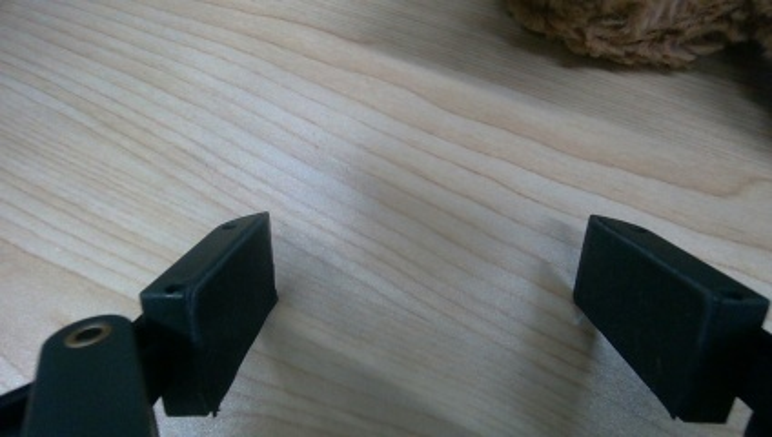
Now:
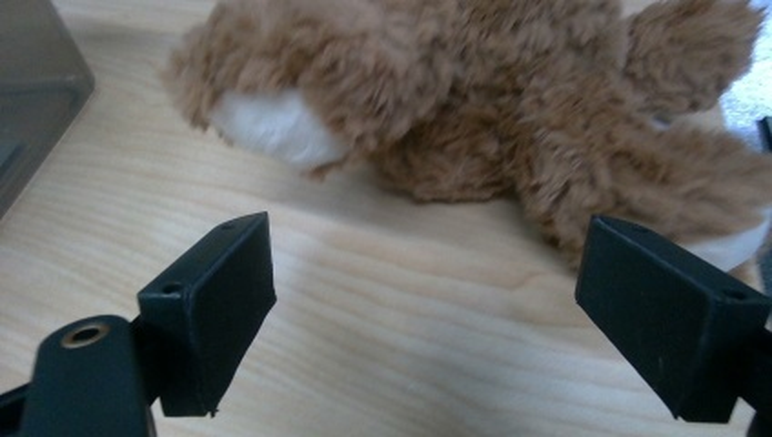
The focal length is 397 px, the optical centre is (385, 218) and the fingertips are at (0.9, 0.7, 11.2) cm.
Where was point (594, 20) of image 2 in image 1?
out of view
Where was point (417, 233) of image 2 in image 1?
[569, 106]
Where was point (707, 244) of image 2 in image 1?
out of view
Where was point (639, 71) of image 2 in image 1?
out of view
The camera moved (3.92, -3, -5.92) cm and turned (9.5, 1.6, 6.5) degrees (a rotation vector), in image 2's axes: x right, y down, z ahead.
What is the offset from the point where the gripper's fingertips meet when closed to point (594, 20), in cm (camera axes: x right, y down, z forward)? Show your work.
Same point in image 1: out of view, so can't triangulate
Estimated depth ≈ 16.7 cm
Right of the camera = (x − centre x) × depth / focal length = (594 − 385) × 16.7 / 397 = 8.8 cm
Down from the camera = (y − centre y) × depth / focal length = (20 − 218) × 16.7 / 397 = -8.3 cm
Offset = (right, down, depth) − fingertips = (8.8, -8.3, 16.7) − (0.9, 0.7, 11.2) = (7.9, -9.0, 5.5) cm
Would the fingertips close on that exact spot? no
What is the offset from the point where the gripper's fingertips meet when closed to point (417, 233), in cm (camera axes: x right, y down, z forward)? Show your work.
Same point in image 1: (569, 106)
Lens distortion: small
Without the rotation = (569, 106) rotated by (-9.5, -1.6, -6.5) degrees = (540, 157)
Disparity in x = 540 − 417 = 123 px
Pixels from centre = 540 − 385 = 155 px
Depth = (focal length × move right − pixels from centre × move ahead) / disparity = (397 × 3.92 − 155 × (-5.92)) / 123 = (1556.24 − (-917.6)) / 123 = 2473.84 / 123 = 20.1 cm
Right of the camera = (x − centre x) × depth / focal length = (417 − 385) × 20.1 / 397 = 1.6 cm
Down from the camera = (y − centre y) × depth / focal length = (233 − 218) × 20.1 / 397 = 0.8 cm
Offset = (right, down, depth) − fingertips = (1.6, 0.8, 20.1) − (0.9, 0.7, 11.2) = (0.7, 0.1, 8.9) cm
Would the fingertips close on that exact spot? no
